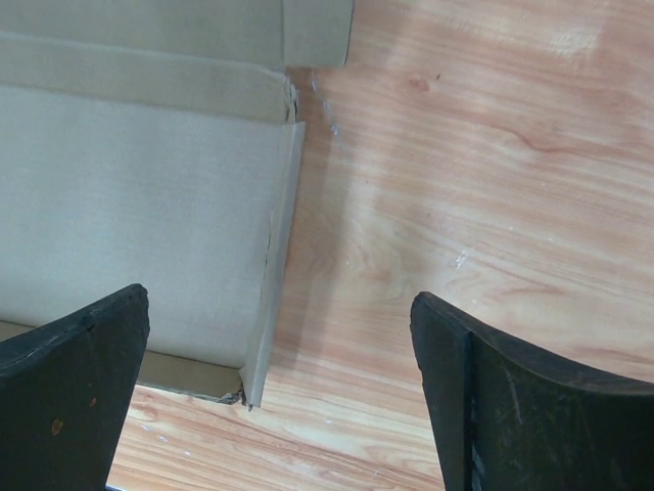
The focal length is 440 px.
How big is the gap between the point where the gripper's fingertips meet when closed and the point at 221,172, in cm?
8.9

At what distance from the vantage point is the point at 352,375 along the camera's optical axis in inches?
9.02

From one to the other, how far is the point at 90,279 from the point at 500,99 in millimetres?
221

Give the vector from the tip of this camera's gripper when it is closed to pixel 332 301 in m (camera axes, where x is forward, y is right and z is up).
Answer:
(0.073, 0.019, -0.011)

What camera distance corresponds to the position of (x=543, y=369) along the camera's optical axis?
80mm

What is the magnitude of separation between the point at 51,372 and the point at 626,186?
230mm

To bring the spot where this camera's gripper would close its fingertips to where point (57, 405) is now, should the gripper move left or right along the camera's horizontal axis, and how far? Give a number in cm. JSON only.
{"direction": "left", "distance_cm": 4.1}

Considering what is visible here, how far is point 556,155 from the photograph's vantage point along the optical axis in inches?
7.99

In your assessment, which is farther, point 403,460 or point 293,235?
point 403,460

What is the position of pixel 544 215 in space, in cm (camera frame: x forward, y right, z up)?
(20.8, 10.0, 1.4)

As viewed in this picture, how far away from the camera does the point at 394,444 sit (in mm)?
236

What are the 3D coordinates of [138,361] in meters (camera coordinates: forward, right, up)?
(0.135, -0.060, -0.037)

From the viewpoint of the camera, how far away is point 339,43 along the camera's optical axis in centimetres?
15.9

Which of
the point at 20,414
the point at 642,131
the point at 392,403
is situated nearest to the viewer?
the point at 20,414

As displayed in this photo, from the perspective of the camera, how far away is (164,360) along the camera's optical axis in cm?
22.7

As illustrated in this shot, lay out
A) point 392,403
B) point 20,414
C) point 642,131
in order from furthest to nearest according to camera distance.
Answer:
point 392,403 → point 642,131 → point 20,414

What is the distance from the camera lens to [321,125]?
20.4 cm

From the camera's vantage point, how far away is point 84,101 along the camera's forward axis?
207mm

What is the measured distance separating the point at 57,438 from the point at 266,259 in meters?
0.14

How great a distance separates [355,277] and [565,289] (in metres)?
0.10

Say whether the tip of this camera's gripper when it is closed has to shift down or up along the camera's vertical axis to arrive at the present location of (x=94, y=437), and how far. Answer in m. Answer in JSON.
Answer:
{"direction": "down", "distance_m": 0.031}

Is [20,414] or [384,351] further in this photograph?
[384,351]

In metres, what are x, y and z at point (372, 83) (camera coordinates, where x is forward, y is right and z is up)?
(0.200, 0.020, 0.073)

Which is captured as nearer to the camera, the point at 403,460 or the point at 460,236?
the point at 460,236

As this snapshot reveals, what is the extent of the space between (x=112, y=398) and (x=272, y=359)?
11.8 cm

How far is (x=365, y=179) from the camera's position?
20.9 cm

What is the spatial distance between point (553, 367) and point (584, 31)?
171 millimetres
